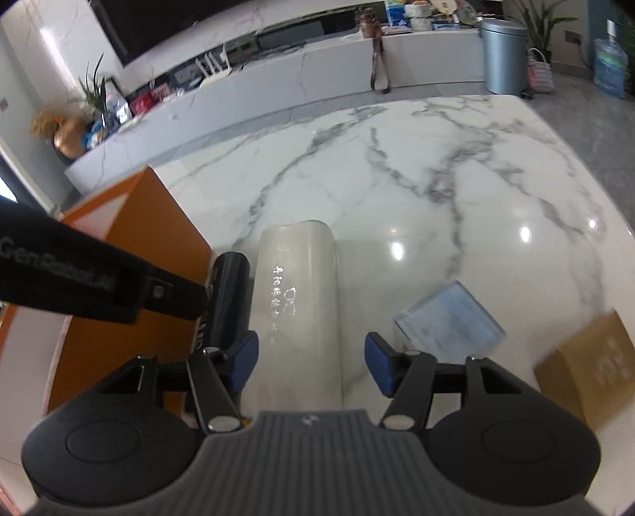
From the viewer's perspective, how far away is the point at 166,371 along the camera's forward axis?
8.4cm

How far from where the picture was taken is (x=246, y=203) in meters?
0.325

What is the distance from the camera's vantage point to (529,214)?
20.7 centimetres

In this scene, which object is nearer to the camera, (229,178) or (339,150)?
(339,150)

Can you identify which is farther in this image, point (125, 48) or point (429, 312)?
point (125, 48)

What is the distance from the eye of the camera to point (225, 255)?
230mm

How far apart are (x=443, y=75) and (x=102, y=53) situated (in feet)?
6.851

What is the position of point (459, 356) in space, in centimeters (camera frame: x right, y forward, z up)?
(7.2, 12.9, -4.4)

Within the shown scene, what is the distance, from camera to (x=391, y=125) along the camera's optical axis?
13.51 inches

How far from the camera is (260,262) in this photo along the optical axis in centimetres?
21.8

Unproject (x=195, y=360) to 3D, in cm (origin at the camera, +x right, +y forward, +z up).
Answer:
(-3.9, 9.0, -3.1)

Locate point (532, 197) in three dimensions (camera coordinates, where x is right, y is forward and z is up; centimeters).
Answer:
(20.4, 21.7, 6.6)

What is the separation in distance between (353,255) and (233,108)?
154.8 cm

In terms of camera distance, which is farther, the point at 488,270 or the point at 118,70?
the point at 118,70

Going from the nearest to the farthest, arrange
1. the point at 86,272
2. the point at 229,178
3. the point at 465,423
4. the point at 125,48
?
the point at 465,423 < the point at 86,272 < the point at 229,178 < the point at 125,48

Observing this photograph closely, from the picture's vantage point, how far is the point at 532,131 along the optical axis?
271mm

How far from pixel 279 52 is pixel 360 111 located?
132.8 cm

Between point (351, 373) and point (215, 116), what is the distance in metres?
1.687

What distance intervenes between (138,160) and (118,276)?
2.049m

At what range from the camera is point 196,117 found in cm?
147.3

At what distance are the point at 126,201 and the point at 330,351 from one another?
174mm

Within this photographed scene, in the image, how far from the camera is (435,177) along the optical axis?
0.869ft

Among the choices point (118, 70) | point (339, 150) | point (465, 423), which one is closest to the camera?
point (465, 423)
